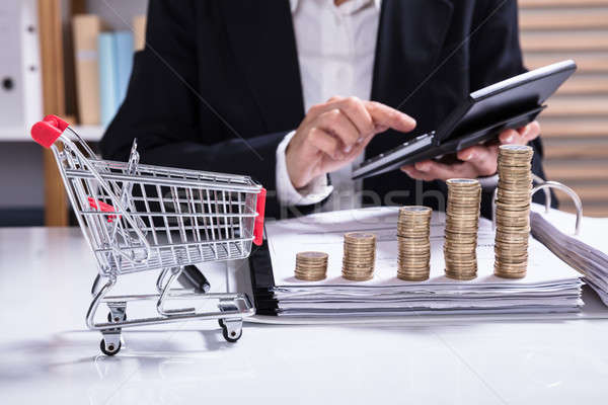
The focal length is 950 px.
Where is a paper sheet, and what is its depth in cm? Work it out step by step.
Location: (388, 252)
Endpoints: (270, 240), (577, 273)
Span in the image = sqrt((577 - 270)^2 + (273 - 240)^2) = 309 px
Actual span ≈ 22.2 cm
Depth = focal length * actual span / span in the image = 950 * 22.2 / 309 = 68.3 cm
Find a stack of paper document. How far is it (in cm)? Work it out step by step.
Location: (397, 292)
Endpoints: (273, 261), (580, 289)
Span in the image = sqrt((580 - 273)^2 + (289 - 261)^2) = 308 px
Actual span ≈ 19.8 cm
Depth = focal length * actual span / span in the image = 950 * 19.8 / 308 = 61.1 cm
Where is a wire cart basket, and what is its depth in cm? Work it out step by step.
Location: (155, 231)
Endpoints: (31, 132), (254, 310)
Span in the image = sqrt((254 - 31)^2 + (310 - 132)^2) = 285 px
Actual span ≈ 17.4 cm
Depth = focal length * actual span / span in the image = 950 * 17.4 / 285 = 58.0 cm
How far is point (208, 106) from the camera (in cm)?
98.6
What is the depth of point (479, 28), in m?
0.976
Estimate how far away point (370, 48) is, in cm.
97.6
